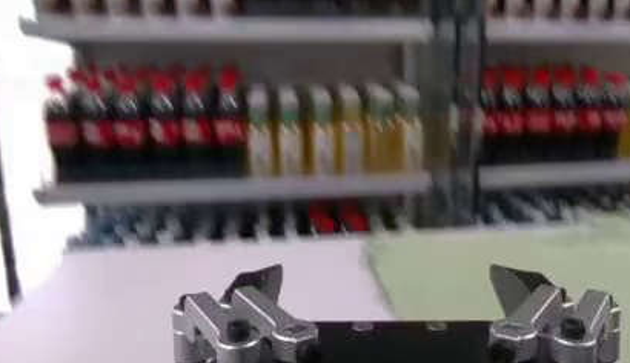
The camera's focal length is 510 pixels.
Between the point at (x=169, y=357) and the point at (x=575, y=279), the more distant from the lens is the point at (x=575, y=279).
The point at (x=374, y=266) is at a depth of 468mm.
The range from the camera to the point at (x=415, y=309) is 408mm.
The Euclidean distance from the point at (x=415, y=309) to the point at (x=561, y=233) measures 211mm.
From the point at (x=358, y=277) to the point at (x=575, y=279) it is 193mm.
